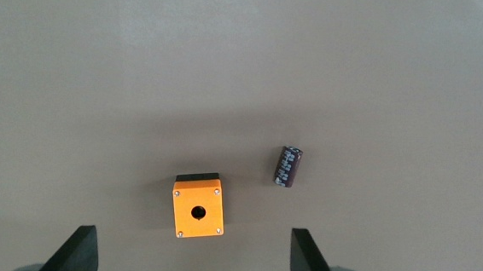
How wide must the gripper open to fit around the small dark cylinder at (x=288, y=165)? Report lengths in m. Somewhere near 0.032 metres.
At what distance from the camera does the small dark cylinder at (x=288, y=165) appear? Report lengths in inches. 20.7 inches.
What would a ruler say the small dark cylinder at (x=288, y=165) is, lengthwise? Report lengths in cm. Estimated 6.5 centimetres.
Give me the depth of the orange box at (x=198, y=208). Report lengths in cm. About 50.6 centimetres from the camera.
